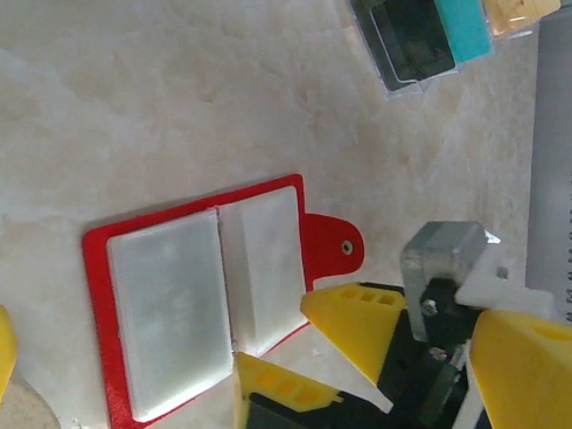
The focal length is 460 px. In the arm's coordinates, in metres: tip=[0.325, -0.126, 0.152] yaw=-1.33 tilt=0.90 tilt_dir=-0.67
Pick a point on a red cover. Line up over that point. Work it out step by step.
Red cover: pixel (325, 235)
Spot straight below the gripper: (10, 254)
Offset right in the picture ~ 0.196 m
Offset up in the picture ~ -0.005 m (measured in the arm's xy plane; from this camera angle, the point appears above the landing spot)
Picture right, in the arm's axes = (cos(yaw), sin(yaw)) = (cos(-1.33), sin(-1.33)) = (0.238, -0.971)
Picture up, in the arm's axes = (-sin(yaw), cos(yaw)) = (0.971, 0.238)
Move = offset right * picture right + offset up * picture up = 0.196 * (0.238, -0.971) + (-0.005) * (0.971, 0.238) = (0.042, -0.192) m
Target = tip + move = (0.325, -0.126) + (0.042, -0.192) = (0.367, -0.318) m
Length of the move = sqrt(0.042**2 + (-0.192)**2) = 0.197 m
Already lined up (within 0.02 m)? 0.197 >= 0.02, so no
